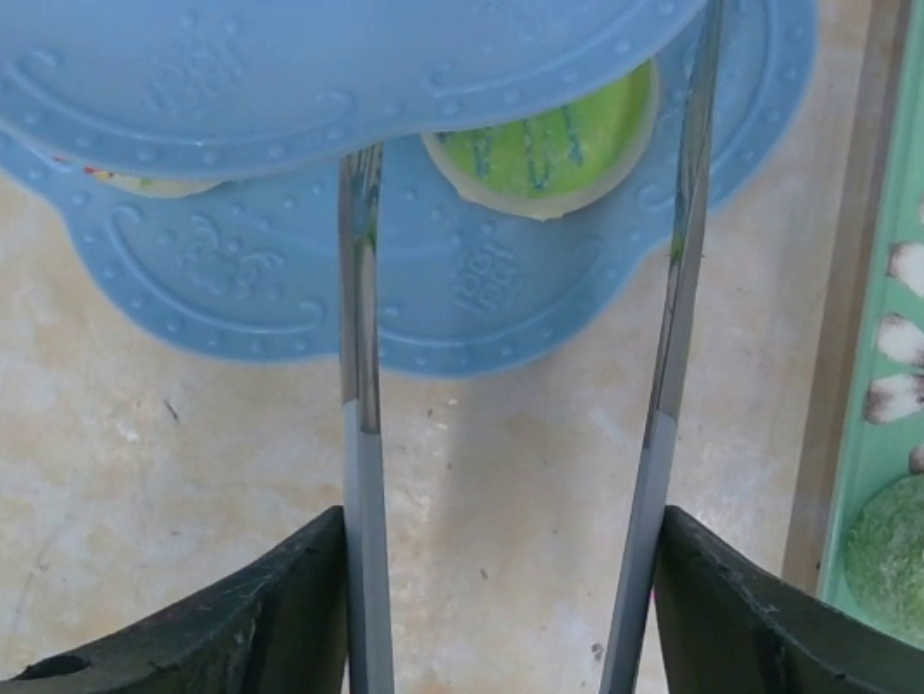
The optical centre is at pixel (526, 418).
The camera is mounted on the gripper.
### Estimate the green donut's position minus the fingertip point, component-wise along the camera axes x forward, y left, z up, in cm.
(5.4, -0.9, 9.4)

